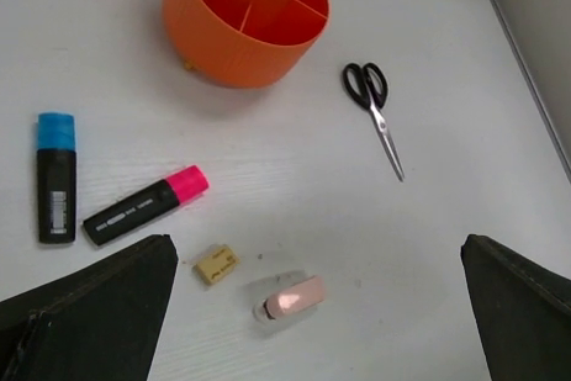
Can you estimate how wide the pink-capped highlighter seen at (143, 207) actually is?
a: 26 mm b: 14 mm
a
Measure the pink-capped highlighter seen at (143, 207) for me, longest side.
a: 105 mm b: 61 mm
a
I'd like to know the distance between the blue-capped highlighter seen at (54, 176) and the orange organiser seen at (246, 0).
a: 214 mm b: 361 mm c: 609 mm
a
